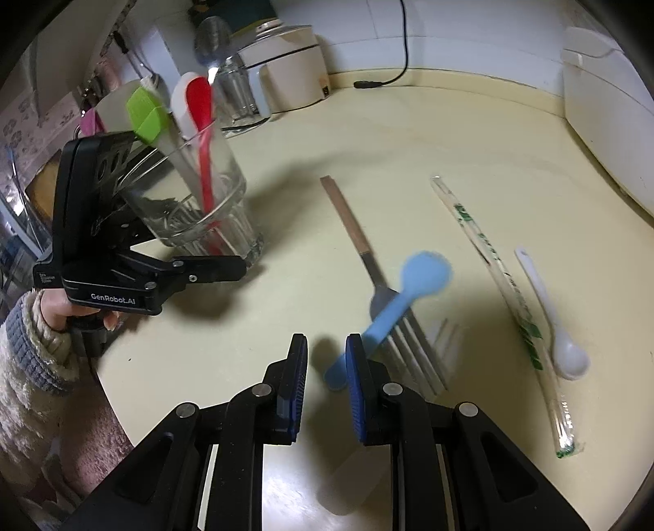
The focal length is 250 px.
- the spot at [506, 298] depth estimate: 12.0 cm
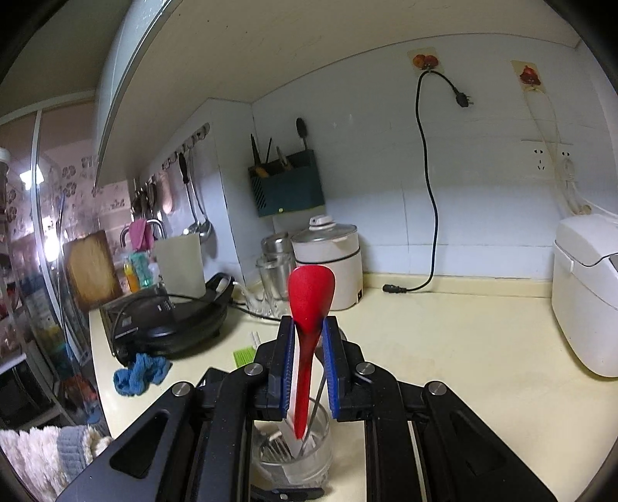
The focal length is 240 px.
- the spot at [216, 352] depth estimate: 46.9 cm
